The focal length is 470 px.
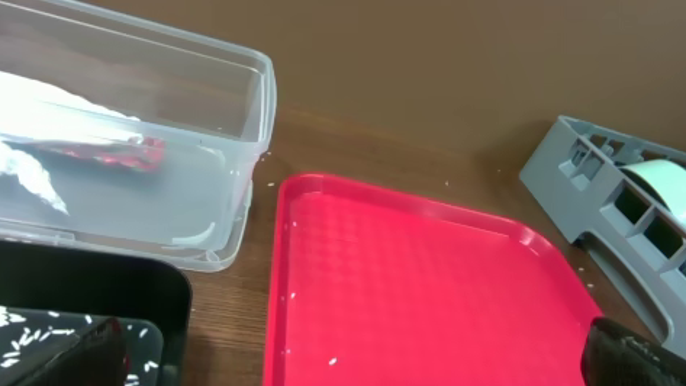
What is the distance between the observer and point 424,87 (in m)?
0.605

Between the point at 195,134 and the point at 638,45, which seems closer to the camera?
the point at 195,134

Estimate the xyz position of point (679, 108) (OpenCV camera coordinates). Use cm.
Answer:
(49.1, -12.4, 66.1)

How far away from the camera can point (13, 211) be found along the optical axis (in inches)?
12.04

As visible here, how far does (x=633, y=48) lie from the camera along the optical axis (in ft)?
1.970

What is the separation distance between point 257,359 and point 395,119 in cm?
40.8

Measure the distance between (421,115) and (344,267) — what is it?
12.32 inches

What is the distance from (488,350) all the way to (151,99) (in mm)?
361

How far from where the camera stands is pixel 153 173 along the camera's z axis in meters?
0.382

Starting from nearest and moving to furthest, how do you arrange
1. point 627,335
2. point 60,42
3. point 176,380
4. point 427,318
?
1. point 627,335
2. point 176,380
3. point 427,318
4. point 60,42

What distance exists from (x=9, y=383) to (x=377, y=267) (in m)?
0.338

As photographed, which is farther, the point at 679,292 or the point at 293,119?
the point at 293,119

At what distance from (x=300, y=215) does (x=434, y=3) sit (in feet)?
1.016

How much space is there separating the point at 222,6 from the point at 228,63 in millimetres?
146

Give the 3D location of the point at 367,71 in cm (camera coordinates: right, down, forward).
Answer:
(3.1, -15.2, 58.7)

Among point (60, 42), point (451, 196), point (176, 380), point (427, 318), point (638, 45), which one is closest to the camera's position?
point (176, 380)

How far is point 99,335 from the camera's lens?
0.088 m

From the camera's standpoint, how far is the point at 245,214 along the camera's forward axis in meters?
0.391

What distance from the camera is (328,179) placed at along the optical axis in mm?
463

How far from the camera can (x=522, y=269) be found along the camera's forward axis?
1.524 ft

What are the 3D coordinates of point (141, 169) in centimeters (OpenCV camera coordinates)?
(-16.0, -1.9, 37.8)

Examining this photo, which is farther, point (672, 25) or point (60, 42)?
point (672, 25)

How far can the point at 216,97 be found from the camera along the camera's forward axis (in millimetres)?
441
